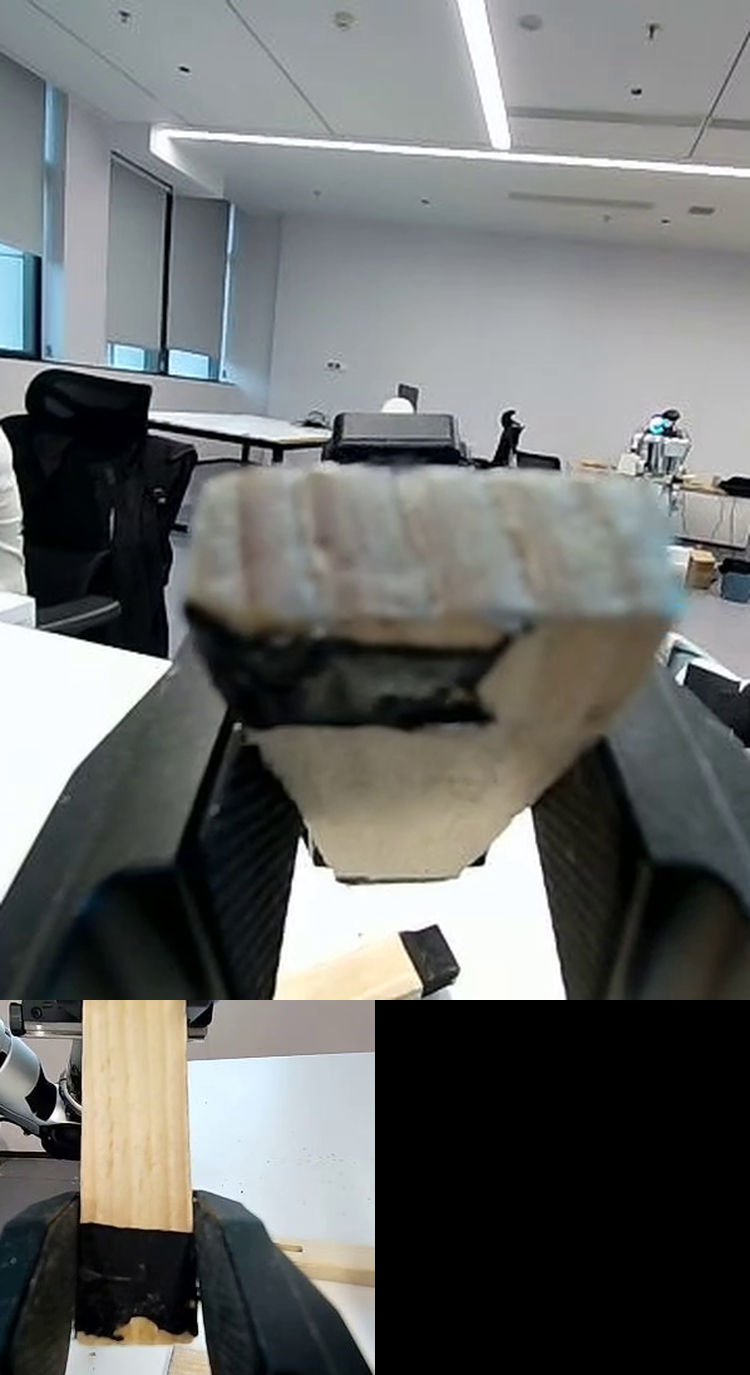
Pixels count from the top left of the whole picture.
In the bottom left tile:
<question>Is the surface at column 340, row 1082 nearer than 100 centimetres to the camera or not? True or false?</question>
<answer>True</answer>
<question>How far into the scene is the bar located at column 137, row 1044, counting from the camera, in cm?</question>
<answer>10.7 centimetres</answer>
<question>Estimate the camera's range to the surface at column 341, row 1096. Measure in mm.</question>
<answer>663 millimetres</answer>
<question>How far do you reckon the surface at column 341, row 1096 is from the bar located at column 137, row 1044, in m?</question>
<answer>0.628 metres</answer>
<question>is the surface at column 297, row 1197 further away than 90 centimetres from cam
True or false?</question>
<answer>False</answer>
